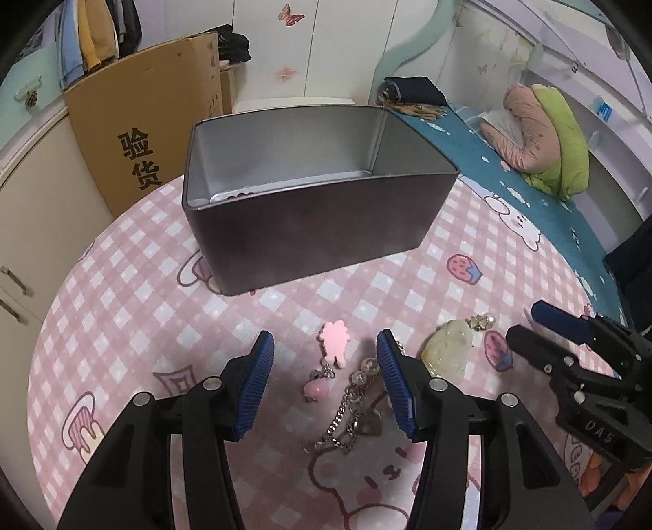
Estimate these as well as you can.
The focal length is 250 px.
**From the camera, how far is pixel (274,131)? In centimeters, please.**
15.5 centimeters.

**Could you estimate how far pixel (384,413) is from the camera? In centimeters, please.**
11.3 centimeters.

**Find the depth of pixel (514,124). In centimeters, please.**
90.2 centimeters.

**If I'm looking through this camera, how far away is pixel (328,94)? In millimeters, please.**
1159 millimeters.

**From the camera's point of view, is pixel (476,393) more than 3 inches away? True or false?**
True.

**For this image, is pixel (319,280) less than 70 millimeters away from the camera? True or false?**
False.

